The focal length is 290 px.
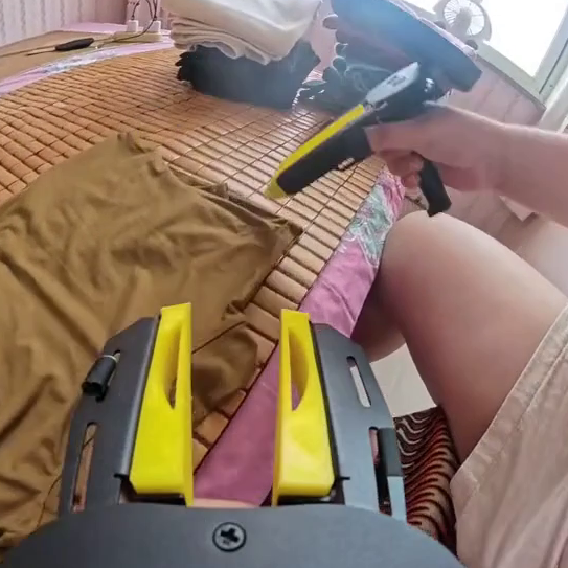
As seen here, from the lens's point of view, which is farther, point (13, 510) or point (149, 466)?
point (13, 510)

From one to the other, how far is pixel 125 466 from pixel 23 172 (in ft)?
1.453

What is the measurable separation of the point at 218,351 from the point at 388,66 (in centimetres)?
68.4

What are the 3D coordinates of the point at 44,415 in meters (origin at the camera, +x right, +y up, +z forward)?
(-0.167, -0.091, 0.149)

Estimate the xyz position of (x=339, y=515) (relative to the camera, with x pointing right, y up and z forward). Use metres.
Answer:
(0.012, -0.044, 0.046)

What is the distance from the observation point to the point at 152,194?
1.004ft

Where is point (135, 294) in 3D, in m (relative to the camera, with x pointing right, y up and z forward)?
(-0.125, -0.008, 0.229)

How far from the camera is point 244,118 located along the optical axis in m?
0.512

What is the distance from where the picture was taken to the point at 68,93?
17.96 inches

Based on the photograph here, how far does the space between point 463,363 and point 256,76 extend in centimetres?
62.7

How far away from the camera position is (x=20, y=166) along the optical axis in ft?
0.956

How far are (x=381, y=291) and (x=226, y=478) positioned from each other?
0.322m

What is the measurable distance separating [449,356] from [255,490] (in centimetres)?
23.3

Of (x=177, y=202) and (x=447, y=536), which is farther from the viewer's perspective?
(x=177, y=202)

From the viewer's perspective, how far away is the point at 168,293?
0.782ft

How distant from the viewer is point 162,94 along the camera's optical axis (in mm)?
521

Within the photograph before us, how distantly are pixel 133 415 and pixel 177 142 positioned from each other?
43.5 cm

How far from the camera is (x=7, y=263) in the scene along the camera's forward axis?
20.2cm

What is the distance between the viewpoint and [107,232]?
10.15 inches

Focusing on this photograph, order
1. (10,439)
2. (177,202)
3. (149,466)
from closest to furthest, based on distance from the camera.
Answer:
(149,466)
(10,439)
(177,202)

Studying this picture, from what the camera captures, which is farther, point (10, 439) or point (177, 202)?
point (177, 202)

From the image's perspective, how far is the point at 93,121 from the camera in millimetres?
396

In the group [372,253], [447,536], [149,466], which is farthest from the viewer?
[372,253]
